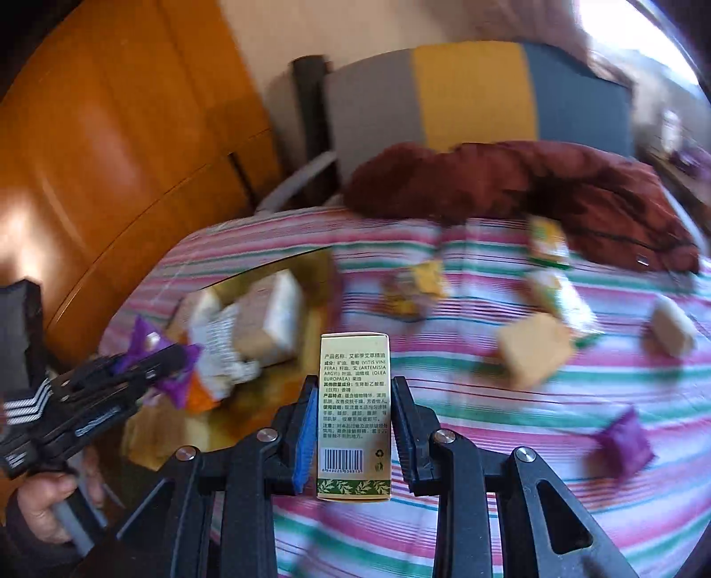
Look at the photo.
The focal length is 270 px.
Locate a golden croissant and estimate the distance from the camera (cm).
no golden croissant visible
I'd like the distance from the camera to the green-printed box. Report lengths in cm. Just the number.
10.3
